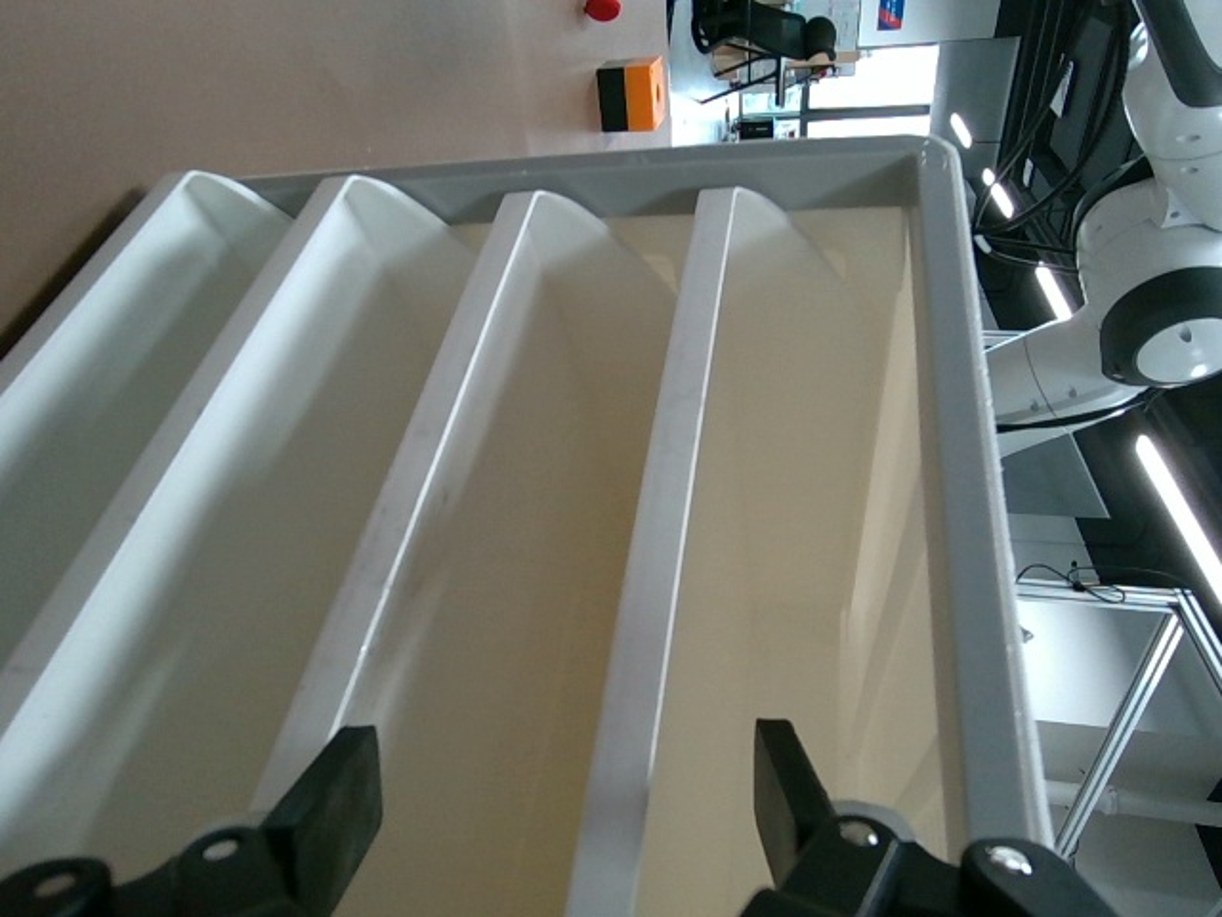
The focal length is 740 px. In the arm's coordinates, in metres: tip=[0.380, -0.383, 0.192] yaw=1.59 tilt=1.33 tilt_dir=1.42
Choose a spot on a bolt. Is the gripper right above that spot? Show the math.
Bolt: pixel (1012, 860)
Going straight down, the gripper lands at: (400, 723)
Gap right in the picture ≈ -0.045 m, after correcting for the viewing angle (in raw pixels, the point is right of the landing spot)
Gap up in the picture ≈ 0.025 m, after correcting for the viewing angle (in raw pixels, the point is below the landing spot)
Picture right, in the arm's axes = (cos(yaw), sin(yaw)) = (cos(1.59), sin(1.59)) = (-0.019, 1.000)
Picture up, in the arm's axes = (-sin(yaw), cos(yaw)) = (-1.000, -0.019)
Move = gap right × picture right + gap up × picture up = -0.045 × (-0.019, 1.000) + 0.025 × (-1.000, -0.019) = (-0.024, -0.045) m
Target = tip + move = (0.380, -0.383) + (-0.024, -0.045) = (0.356, -0.428) m
Distance to move = √((-0.024)² + (-0.045)²) = 0.051 m
Lined up (within 0.02 m)? 0.051 ≥ 0.02, so no
